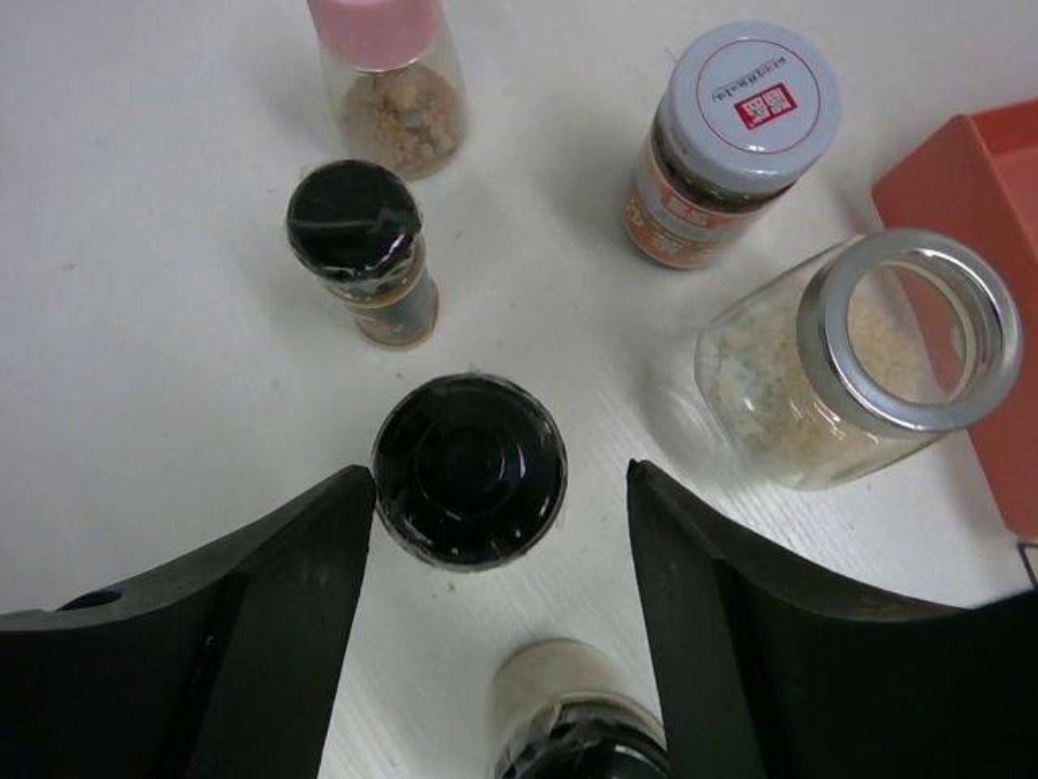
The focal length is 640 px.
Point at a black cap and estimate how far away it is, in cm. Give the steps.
Location: (471, 453)
Endpoints: (470, 374), (470, 568)
Apparent size = 568 - 374 = 194 px
Physical size ≈ 5.6 cm
Distance = focal length × physical size / apparent size = 640 × 5.6 / 194 = 18.5 cm
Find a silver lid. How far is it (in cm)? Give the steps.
Location: (938, 258)
Endpoints: (812, 384), (1005, 287)
Apparent size = √((1005 - 812)² + (384 - 287)²) = 216 px
Physical size ≈ 6.8 cm
Distance = focal length × physical size / apparent size = 640 × 6.8 / 216 = 20.1 cm
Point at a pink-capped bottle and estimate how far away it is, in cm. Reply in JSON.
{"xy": [394, 81], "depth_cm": 24.6}
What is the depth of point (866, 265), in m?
0.205
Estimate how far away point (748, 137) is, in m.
0.220
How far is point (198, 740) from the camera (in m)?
0.071
